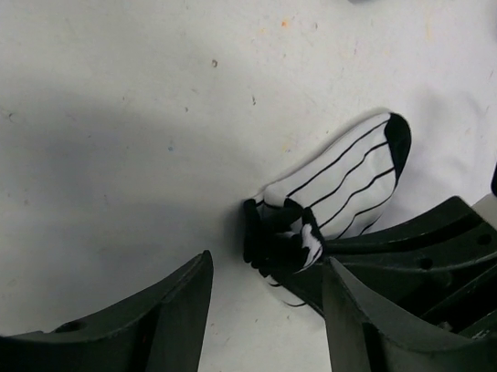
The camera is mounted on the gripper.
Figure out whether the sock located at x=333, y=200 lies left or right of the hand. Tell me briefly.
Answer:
For alignment with the sock located at x=333, y=200, the direction of travel is right.
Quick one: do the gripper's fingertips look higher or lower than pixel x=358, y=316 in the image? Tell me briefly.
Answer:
The gripper's fingertips are higher in the image.
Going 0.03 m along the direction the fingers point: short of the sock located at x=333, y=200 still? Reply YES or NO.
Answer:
YES.
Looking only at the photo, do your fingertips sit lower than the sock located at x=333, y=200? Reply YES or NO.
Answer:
YES.
